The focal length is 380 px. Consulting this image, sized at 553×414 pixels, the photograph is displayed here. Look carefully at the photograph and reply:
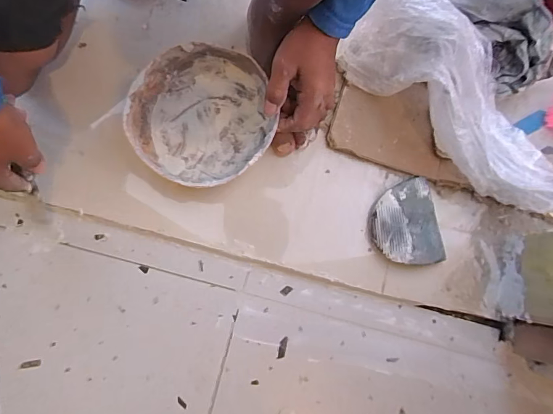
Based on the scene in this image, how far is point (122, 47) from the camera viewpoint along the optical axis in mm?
524

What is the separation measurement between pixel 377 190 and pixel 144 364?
0.361m

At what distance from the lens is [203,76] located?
0.491 meters

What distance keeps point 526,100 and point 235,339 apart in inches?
19.14

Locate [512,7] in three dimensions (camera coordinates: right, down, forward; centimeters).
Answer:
(29.1, -24.9, 47.6)

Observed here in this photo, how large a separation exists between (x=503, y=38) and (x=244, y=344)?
1.667 ft

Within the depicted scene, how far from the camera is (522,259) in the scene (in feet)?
1.524

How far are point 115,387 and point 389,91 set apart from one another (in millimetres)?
492

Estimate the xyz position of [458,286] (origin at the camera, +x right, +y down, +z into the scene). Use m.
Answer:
(0.225, 0.098, 0.493)

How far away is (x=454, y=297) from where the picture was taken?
492mm

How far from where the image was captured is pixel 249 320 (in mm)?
483

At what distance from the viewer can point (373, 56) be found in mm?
512

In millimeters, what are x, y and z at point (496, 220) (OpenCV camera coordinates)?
(286, 16, 516)

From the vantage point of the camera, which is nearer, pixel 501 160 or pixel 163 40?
pixel 501 160

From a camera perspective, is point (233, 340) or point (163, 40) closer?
point (233, 340)

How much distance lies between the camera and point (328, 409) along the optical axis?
46.7cm

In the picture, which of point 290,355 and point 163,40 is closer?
point 290,355

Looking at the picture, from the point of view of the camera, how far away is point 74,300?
465 millimetres

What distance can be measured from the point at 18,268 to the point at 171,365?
22.6 centimetres

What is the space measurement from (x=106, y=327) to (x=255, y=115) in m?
0.320

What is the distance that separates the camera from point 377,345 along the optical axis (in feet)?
1.589
